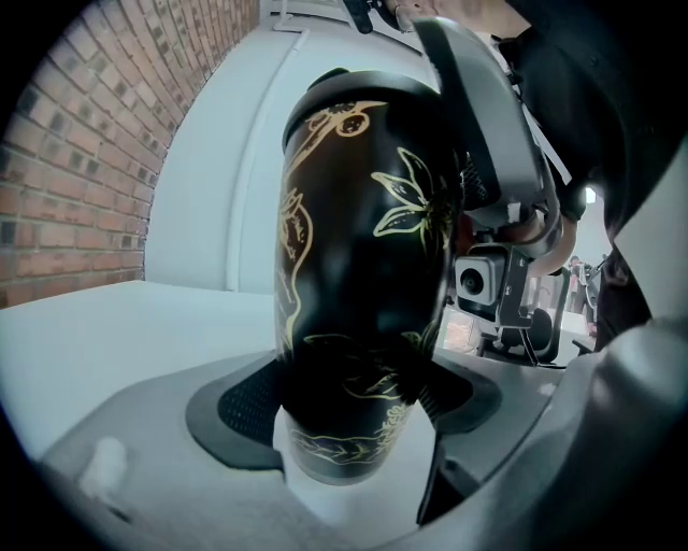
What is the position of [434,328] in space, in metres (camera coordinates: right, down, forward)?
(0.044, 0.029, 0.073)

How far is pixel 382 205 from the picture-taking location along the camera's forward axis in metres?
0.055

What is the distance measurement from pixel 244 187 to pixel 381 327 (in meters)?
0.618

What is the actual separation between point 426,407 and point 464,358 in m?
0.043

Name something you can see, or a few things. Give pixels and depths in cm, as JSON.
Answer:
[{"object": "black flowered bottle", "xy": [360, 248], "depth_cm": 5.7}]

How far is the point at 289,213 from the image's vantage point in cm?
6.7

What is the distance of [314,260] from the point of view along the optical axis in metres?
0.062

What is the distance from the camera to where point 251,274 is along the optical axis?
0.500m

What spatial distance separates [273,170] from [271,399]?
634 mm

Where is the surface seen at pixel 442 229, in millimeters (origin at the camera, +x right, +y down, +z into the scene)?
(41, -18, 63)

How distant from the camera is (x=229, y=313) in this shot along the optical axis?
34.0 centimetres

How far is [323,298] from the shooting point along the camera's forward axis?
62 mm

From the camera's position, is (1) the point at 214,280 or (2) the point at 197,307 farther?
(1) the point at 214,280

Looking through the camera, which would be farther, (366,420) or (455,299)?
(455,299)

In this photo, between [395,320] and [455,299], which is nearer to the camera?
[395,320]

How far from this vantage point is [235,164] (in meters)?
0.443

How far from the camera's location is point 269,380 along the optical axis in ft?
0.260

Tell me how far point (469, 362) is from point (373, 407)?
0.194 ft
